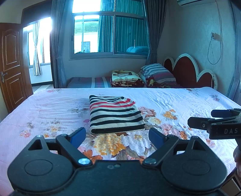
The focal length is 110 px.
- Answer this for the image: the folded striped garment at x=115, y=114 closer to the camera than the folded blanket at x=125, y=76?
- yes
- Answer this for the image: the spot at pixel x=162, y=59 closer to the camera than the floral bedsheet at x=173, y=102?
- no
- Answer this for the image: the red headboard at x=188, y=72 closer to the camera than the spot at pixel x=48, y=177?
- no
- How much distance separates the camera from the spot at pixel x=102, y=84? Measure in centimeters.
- 177.5 centimeters
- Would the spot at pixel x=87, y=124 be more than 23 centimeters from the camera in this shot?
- yes
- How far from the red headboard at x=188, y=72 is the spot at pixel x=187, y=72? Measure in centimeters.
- 3.1 centimeters
